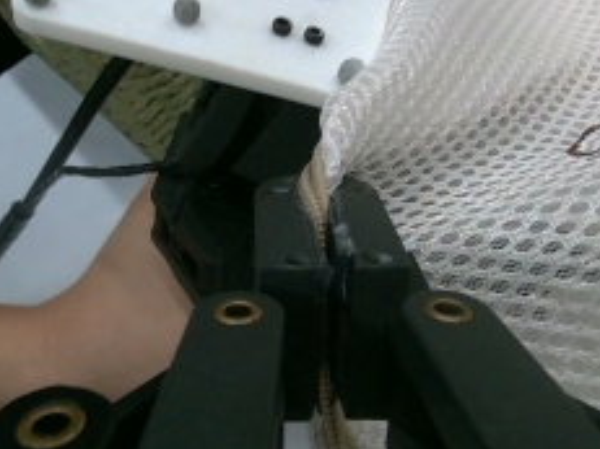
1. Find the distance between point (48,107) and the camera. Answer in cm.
45.0
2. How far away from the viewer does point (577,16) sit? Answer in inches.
6.8
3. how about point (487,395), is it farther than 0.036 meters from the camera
yes
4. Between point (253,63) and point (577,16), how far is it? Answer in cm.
11.6
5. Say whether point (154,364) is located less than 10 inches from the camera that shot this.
yes
